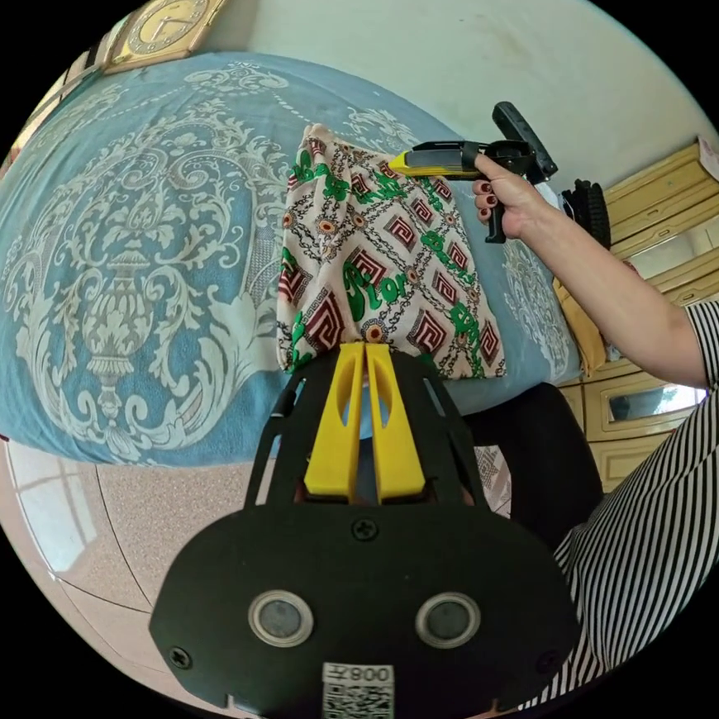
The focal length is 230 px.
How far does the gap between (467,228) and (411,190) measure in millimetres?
179

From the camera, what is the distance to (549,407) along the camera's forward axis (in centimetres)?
44.7

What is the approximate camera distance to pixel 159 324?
0.17 m

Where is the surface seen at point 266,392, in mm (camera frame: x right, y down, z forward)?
(-83, 29, 198)

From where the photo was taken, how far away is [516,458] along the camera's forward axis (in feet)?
1.52

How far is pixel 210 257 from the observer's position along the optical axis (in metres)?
0.20

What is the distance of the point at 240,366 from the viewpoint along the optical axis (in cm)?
19.4

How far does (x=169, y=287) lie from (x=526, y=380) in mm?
618

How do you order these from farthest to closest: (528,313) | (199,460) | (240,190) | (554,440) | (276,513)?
(528,313)
(554,440)
(240,190)
(199,460)
(276,513)

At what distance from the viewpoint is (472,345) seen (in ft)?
1.04

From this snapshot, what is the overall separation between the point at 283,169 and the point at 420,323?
308mm

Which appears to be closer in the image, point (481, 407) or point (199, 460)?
point (199, 460)

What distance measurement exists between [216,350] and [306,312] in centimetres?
8.9

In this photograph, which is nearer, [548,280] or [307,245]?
[307,245]

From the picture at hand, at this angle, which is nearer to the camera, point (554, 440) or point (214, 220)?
point (214, 220)

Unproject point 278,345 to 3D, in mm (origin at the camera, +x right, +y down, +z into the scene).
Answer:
(-72, -12, 197)

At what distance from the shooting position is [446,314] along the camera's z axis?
0.961 ft

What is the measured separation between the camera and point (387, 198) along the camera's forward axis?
0.33m

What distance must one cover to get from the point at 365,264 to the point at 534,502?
1.881ft

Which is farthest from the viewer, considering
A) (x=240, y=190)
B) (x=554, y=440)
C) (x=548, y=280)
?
(x=548, y=280)

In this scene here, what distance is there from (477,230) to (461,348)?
388 millimetres

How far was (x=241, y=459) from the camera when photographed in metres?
0.20

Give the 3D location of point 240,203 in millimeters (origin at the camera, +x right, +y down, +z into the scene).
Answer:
(-149, -190, 226)
